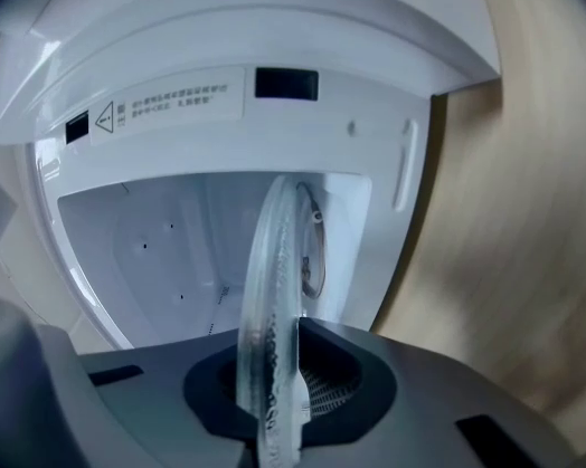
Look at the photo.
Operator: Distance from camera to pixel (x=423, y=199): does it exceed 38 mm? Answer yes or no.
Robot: yes
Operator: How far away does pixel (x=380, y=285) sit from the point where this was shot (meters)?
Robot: 0.095 m
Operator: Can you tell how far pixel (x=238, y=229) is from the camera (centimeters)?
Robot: 33.5 cm
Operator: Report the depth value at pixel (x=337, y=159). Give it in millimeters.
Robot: 62 mm
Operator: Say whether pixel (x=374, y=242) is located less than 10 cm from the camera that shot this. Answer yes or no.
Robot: yes
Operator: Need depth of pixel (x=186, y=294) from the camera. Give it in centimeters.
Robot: 24.9 cm
